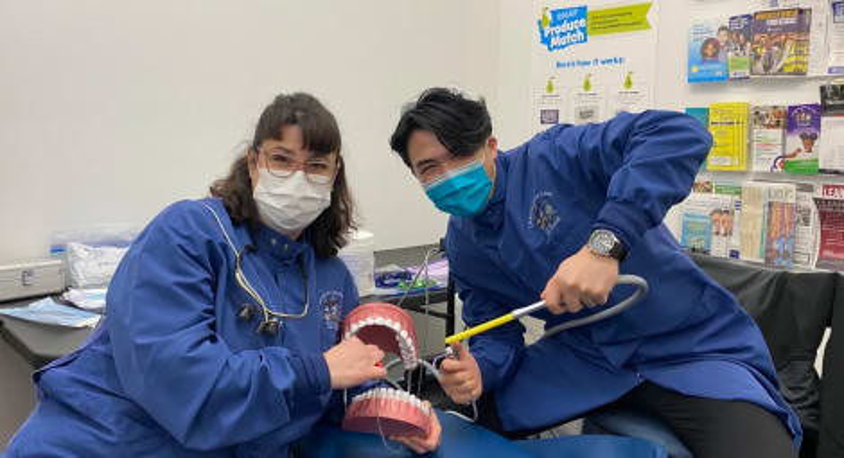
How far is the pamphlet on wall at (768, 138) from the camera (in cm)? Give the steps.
Edge pixels: (769, 105), (766, 171)
Real span ~ 25.3 cm
Span in the image = sqrt((769 - 766)**2 + (171 - 105)**2) = 66 px
Focal length ~ 600 px
Distance = focal length * real span / span in the image = 600 * 25.3 / 66 = 230.0 cm
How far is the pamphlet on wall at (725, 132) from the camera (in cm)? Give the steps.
Edge pixels: (729, 101), (727, 171)
Real span ~ 27.7 cm
Span in the image = sqrt((729 - 727)**2 + (171 - 101)**2) = 70 px
Distance = focal length * real span / span in the image = 600 * 27.7 / 70 = 237.4 cm
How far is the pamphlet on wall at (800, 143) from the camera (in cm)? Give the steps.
Edge pixels: (804, 104), (800, 174)
Real span ~ 25.6 cm
Span in the image = sqrt((804 - 800)**2 + (174 - 104)**2) = 70 px
Distance = focal length * real span / span in the image = 600 * 25.6 / 70 = 219.4 cm
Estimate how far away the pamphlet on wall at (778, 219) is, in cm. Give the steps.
Edge pixels: (782, 183), (778, 265)
Real span ~ 31.1 cm
Span in the image = sqrt((782 - 778)**2 + (265 - 183)**2) = 82 px
Distance = focal length * real span / span in the image = 600 * 31.1 / 82 = 227.6 cm
